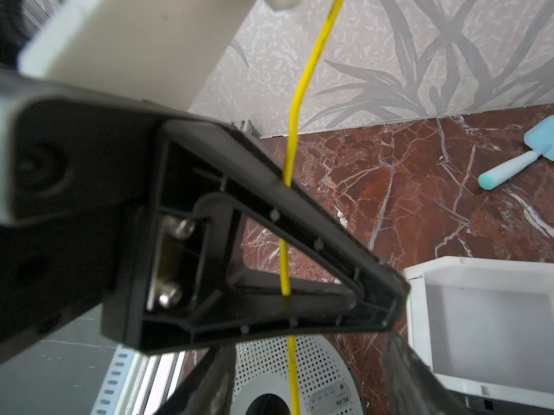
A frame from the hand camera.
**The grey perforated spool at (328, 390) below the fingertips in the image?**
Yes.

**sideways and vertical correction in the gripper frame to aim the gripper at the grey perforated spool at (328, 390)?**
Right: 1.0 in; down: 7.4 in.

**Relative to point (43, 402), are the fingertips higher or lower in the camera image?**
Higher.

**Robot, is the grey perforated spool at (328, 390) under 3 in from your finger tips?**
No.

